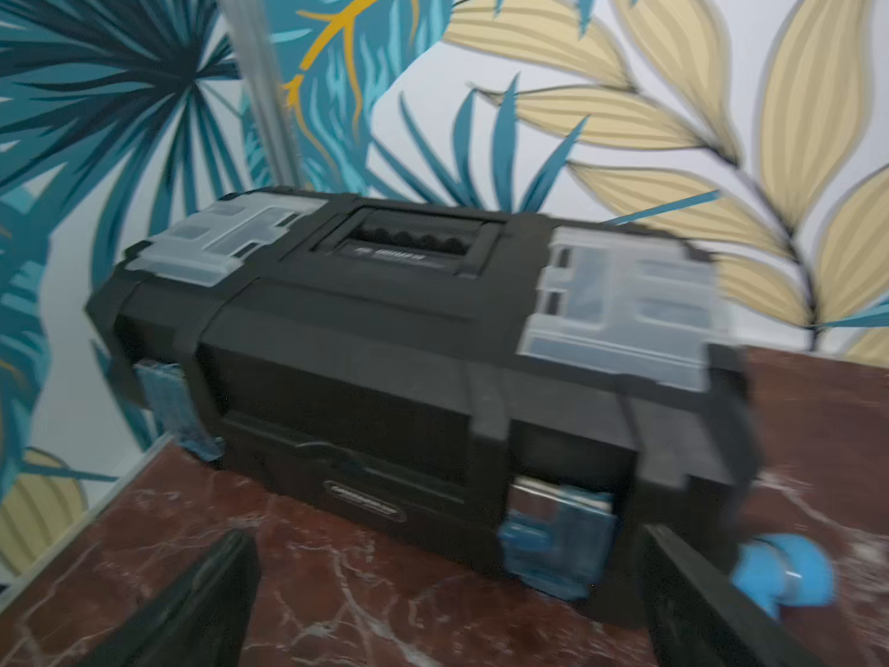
the small blue rubbery toy left-right offset from the jaws: right: 8.3in
finger-to-large black plastic toolbox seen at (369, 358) gap: 4.6in
the small blue rubbery toy vertical alignment error from the gripper's centerline, hand camera: down: 5.9in
forward gap from the gripper tips along the gripper's axis to the small blue rubbery toy: 3.4in
